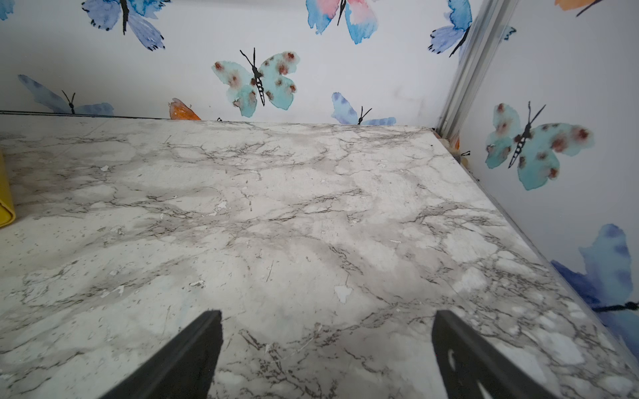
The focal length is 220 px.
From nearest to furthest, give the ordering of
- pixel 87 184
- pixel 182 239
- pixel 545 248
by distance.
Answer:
pixel 182 239
pixel 87 184
pixel 545 248

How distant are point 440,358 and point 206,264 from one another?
0.194m

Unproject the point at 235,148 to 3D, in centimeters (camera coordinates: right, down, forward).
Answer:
(-13.4, -7.3, 35.0)

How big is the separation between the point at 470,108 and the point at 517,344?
38.9 centimetres

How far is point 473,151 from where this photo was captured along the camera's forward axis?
1.372 feet

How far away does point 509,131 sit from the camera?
351 mm

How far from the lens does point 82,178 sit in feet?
0.916

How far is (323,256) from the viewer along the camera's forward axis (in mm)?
221

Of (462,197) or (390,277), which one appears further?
(462,197)

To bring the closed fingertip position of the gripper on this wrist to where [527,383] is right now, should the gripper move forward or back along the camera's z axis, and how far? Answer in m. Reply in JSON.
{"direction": "back", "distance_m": 0.036}

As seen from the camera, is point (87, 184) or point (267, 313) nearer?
point (267, 313)

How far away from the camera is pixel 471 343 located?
0.074 meters

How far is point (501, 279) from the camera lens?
0.215 meters

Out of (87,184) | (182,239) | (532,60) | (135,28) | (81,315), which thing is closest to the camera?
(81,315)

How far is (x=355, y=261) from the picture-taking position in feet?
0.719

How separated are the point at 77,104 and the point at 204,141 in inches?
11.34

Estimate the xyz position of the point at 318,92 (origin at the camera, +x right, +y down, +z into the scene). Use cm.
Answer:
(-0.5, -18.7, 42.4)

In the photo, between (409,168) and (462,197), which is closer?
(462,197)

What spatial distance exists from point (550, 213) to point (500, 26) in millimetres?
283

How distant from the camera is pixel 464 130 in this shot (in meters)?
0.439

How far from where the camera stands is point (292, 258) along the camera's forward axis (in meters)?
0.217

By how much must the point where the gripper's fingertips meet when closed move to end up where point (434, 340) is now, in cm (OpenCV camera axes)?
(4.8, 0.7, 0.1)

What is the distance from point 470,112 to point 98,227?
1.898 ft

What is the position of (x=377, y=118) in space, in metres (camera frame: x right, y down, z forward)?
(0.116, -0.151, 0.457)

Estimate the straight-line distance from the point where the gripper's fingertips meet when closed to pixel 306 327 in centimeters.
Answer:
9.2

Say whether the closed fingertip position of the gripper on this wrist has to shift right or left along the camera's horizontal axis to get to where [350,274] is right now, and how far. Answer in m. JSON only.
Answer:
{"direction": "right", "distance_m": 0.027}

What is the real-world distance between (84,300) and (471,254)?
0.351 metres
